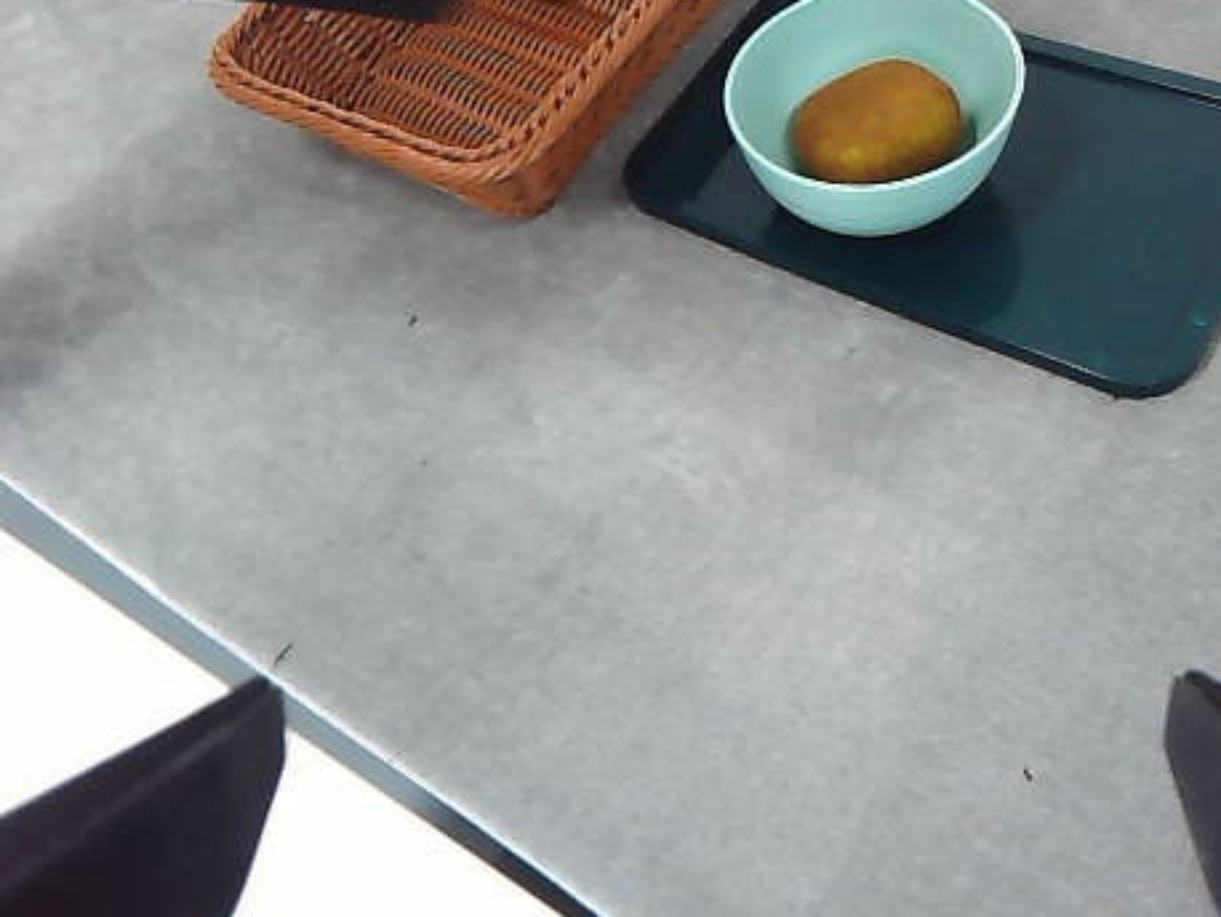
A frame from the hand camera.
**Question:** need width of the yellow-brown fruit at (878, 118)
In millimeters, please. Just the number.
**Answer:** 69

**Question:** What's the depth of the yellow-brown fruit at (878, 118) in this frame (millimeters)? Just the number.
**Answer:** 487

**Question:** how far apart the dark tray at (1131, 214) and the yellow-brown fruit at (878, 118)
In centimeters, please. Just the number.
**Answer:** 11.3

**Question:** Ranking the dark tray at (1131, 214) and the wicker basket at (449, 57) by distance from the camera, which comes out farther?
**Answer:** wicker basket

